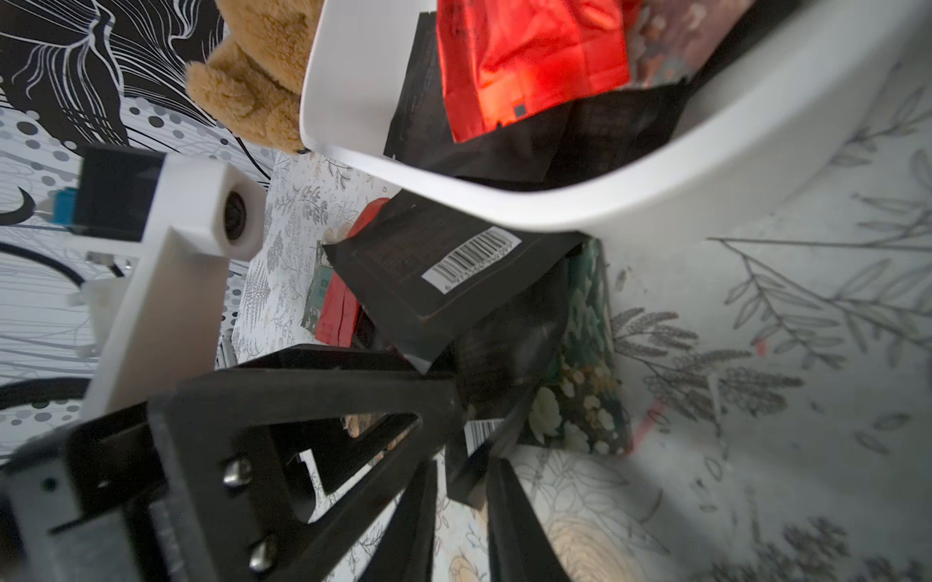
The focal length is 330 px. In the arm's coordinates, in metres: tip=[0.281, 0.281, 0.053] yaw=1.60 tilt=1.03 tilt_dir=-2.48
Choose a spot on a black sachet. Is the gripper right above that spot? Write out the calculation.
Black sachet: at (473, 469)
Spot straight below the gripper: (537, 460)
Offset right in the image ≈ -0.016 m
Offset up in the image ≈ -0.004 m
Image right, in the arm's axes = (cos(yaw), sin(yaw)) = (cos(1.60), sin(1.60)) = (-0.029, 1.000)
Image up, in the arm's axes = (-sin(yaw), cos(yaw)) = (-1.000, -0.029)
Move = offset right × image right + offset up × image up = -0.016 × (-0.029, 1.000) + (-0.004) × (-1.000, -0.029) = (0.004, -0.016) m
Target = tip + move = (0.281, 0.281) + (0.004, -0.016) = (0.285, 0.265) m
Distance to move = √(0.004² + (-0.016)²) = 0.016 m
Lined up (within 0.02 m)? 0.016 < 0.02, so yes
